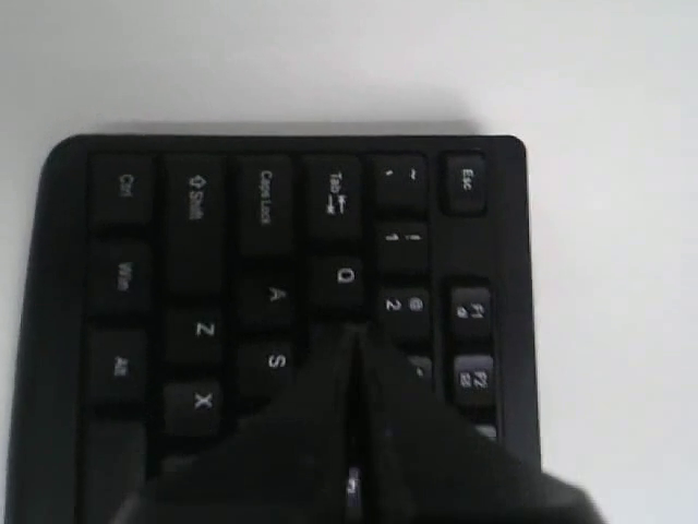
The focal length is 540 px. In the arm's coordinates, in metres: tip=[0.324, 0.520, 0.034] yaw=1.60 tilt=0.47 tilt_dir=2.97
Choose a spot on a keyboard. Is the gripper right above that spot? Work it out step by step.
Keyboard: at (192, 259)
Spot straight below the gripper: (335, 364)
Offset right in the picture ~ -0.041 m
Offset up in the picture ~ 0.030 m
Picture right, in the arm's axes = (cos(yaw), sin(yaw)) = (cos(1.60), sin(1.60)) = (-0.029, 1.000)
Picture up, in the arm's axes = (-sin(yaw), cos(yaw)) = (-1.000, -0.029)
Move = offset right * picture right + offset up * picture up = -0.041 * (-0.029, 1.000) + 0.030 * (-1.000, -0.029) = (-0.029, -0.042) m
New position = tip + move = (0.324, 0.520) + (-0.029, -0.042) = (0.295, 0.478) m
Length of the move = sqrt((-0.029)**2 + (-0.042)**2) = 0.051 m
Lined up (within 0.02 m)? 0.051 >= 0.02, so no
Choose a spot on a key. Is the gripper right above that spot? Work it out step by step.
Key: at (265, 177)
Spot straight below the gripper: (335, 364)
Offset right in the picture ~ -0.022 m
Offset up in the picture ~ 0.053 m
Picture right, in the arm's axes = (cos(yaw), sin(yaw)) = (cos(1.60), sin(1.60)) = (-0.029, 1.000)
Picture up, in the arm's axes = (-sin(yaw), cos(yaw)) = (-1.000, -0.029)
Move = offset right * picture right + offset up * picture up = -0.022 * (-0.029, 1.000) + 0.053 * (-1.000, -0.029) = (-0.052, -0.024) m
New position = tip + move = (0.324, 0.520) + (-0.052, -0.024) = (0.272, 0.496) m
Length of the move = sqrt((-0.052)**2 + (-0.024)**2) = 0.057 m
Lined up (within 0.02 m)? 0.057 >= 0.02, so no
